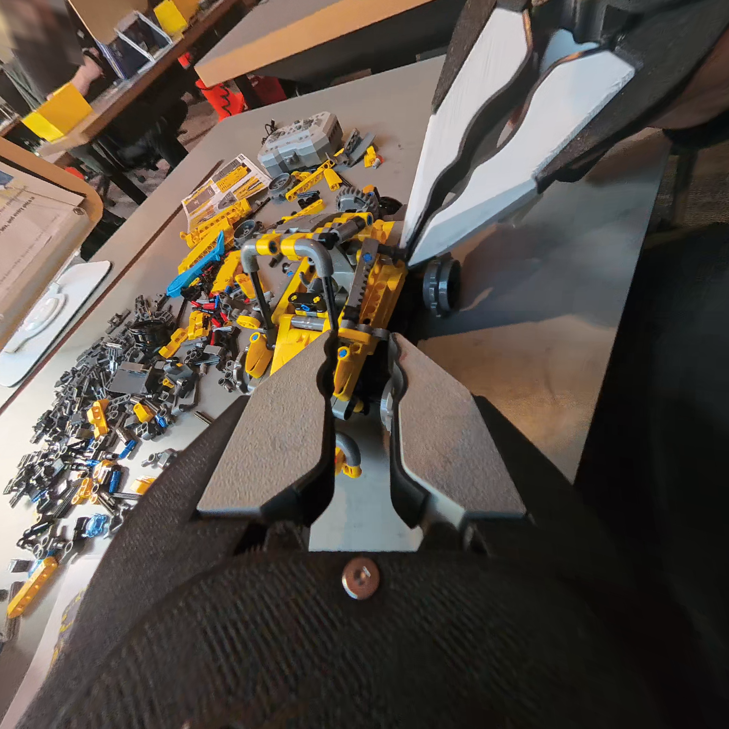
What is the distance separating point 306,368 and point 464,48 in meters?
0.154

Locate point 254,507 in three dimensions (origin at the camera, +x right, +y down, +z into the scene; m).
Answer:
(-0.023, 0.030, 0.064)

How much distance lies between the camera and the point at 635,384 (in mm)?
151

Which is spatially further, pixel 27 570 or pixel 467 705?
pixel 27 570

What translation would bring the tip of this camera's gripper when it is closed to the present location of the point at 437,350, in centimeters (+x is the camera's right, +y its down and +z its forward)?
(4.7, 0.6, 4.2)

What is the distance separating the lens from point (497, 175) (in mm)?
130

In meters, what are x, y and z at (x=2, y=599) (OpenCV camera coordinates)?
(-0.278, 0.181, 0.235)

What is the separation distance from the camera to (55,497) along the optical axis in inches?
10.45

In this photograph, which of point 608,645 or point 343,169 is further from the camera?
point 343,169

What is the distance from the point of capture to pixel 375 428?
186 millimetres

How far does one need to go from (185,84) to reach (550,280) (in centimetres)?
220.8

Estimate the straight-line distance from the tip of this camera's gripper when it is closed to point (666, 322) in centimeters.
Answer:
15.5

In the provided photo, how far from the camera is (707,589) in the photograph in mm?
112

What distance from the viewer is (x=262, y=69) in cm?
54.9

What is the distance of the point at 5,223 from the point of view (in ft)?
1.252

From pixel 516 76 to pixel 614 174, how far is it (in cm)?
13.4

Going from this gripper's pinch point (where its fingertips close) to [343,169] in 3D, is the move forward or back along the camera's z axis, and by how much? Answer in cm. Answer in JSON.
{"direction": "forward", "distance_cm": 19.9}

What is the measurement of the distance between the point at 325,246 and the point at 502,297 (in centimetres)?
11.9

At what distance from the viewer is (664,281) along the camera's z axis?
166 mm

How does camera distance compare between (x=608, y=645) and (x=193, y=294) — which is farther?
(x=193, y=294)

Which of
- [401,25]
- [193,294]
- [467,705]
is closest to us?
[467,705]

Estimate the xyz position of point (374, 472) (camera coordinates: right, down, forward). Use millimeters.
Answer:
(6, 61, 174)

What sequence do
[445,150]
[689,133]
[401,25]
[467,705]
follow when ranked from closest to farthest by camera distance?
[467,705], [445,150], [689,133], [401,25]

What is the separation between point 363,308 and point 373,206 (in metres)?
0.073

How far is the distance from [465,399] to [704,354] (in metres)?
0.137

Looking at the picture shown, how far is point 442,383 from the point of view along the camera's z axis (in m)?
0.100

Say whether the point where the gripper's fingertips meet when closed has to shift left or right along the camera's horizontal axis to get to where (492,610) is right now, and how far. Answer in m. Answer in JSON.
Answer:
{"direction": "right", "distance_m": 0.020}
